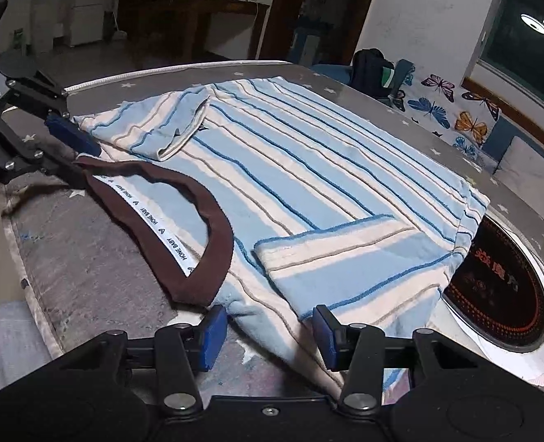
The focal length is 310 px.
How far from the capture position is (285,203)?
26.4cm

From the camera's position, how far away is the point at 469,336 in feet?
0.662

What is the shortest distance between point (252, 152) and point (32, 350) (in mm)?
268

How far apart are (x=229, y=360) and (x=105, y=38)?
484.5 centimetres

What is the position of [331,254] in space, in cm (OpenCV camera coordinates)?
(4.5, 2.5, 22.7)

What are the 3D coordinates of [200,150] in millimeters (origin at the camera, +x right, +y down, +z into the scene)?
(-71, -72, 298)

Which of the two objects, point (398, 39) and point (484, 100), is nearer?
point (484, 100)

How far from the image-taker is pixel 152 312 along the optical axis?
16.6 cm

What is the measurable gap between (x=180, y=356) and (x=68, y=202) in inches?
7.94

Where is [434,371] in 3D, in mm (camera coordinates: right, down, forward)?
(40, 36, 60)

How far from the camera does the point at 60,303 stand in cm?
15.1

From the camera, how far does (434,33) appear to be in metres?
1.552

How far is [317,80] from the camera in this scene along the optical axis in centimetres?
65.7

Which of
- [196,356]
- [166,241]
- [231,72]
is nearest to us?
[196,356]

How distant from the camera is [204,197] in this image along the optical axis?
237 millimetres

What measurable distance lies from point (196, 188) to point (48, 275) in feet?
0.436

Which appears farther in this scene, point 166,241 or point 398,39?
point 398,39

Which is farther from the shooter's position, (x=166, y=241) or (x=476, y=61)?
(x=476, y=61)

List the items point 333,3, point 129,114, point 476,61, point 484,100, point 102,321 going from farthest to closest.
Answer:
point 333,3 > point 476,61 > point 484,100 > point 129,114 > point 102,321

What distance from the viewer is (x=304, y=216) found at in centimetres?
25.7

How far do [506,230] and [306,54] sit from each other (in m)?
3.372

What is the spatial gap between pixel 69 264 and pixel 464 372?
0.217 m

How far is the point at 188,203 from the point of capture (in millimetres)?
234
